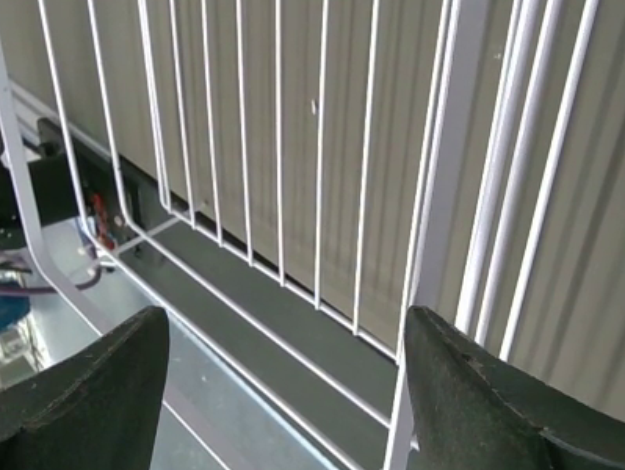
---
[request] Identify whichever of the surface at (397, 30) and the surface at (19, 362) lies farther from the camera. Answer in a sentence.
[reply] Of the pair the surface at (397, 30) and the surface at (19, 362), the one farther out is the surface at (19, 362).
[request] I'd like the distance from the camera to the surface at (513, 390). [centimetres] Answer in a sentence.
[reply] From where the picture was taken, the surface at (513, 390) is about 9.3 cm away.
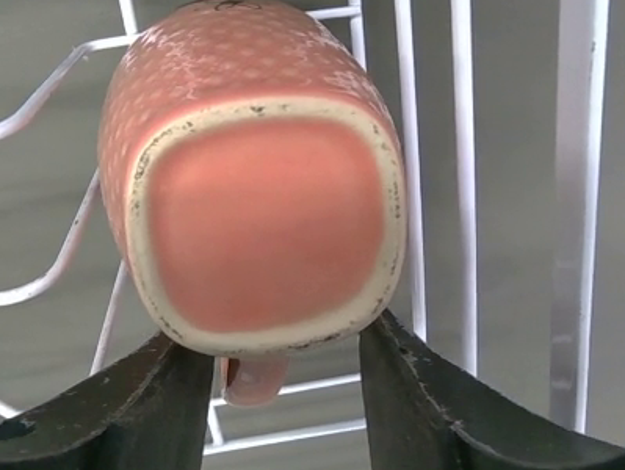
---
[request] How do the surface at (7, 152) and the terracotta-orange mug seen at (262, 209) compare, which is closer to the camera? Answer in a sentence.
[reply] Of the terracotta-orange mug seen at (262, 209) and the surface at (7, 152), the one nearer the lens is the terracotta-orange mug seen at (262, 209).
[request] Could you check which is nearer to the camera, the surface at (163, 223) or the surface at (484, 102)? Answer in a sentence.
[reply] The surface at (163, 223) and the surface at (484, 102) differ in depth, and the closer of them is the surface at (163, 223).
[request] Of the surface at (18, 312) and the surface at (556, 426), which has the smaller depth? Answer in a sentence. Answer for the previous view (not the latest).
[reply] When the surface at (18, 312) and the surface at (556, 426) are compared by distance to the camera, the closer is the surface at (556, 426).
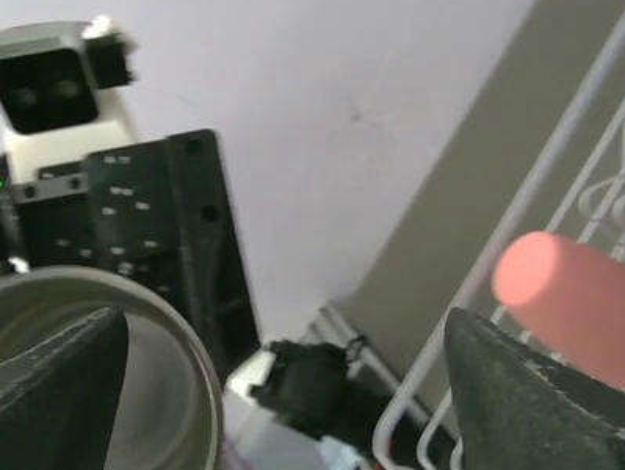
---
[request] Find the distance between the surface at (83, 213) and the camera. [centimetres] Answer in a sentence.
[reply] Measured from the camera, the surface at (83, 213) is 27.1 cm away.
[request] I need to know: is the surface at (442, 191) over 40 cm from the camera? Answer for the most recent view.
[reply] yes
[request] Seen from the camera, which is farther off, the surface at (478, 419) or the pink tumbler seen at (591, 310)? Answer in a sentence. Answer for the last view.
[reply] Comparing how far the surface at (478, 419) and the pink tumbler seen at (591, 310) are from the camera, the farther is the pink tumbler seen at (591, 310).
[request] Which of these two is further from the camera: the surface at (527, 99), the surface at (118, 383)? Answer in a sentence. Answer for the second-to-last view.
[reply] Ranking the surface at (527, 99) and the surface at (118, 383) by depth, the farther comes out as the surface at (527, 99).
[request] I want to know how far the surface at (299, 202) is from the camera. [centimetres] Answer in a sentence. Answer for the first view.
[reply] The distance from the camera to the surface at (299, 202) is 35.9 cm.
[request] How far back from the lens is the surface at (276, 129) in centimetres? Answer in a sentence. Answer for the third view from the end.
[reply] The camera is separated from the surface at (276, 129) by 35.2 cm.
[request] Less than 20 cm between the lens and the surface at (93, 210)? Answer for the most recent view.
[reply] no
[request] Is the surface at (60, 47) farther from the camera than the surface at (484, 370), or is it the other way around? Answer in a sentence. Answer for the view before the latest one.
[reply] Between the surface at (60, 47) and the surface at (484, 370), the one lying at greater depth is the surface at (484, 370).
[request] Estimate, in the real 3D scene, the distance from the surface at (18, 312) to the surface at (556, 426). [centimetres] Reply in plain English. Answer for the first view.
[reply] Straight-line distance, the surface at (18, 312) to the surface at (556, 426): 99.4 cm.
